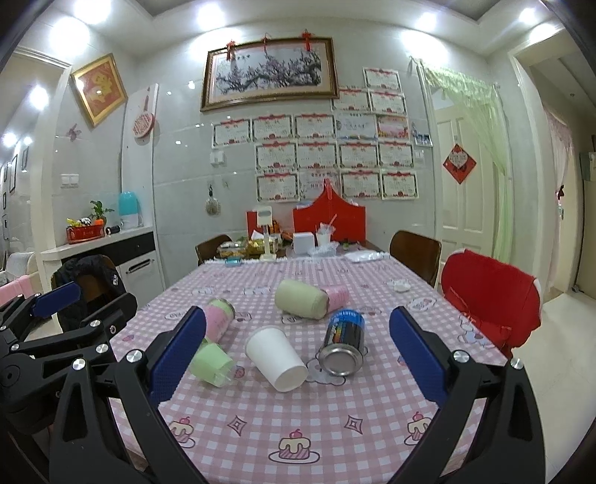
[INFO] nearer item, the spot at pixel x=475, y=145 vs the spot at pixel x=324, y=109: spot at pixel x=324, y=109
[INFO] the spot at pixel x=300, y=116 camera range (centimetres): 136
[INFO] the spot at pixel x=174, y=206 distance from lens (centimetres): 150
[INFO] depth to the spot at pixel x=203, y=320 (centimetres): 11
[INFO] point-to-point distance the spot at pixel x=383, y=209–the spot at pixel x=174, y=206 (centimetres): 146
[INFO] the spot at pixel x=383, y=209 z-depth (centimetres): 145
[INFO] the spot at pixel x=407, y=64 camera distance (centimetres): 122
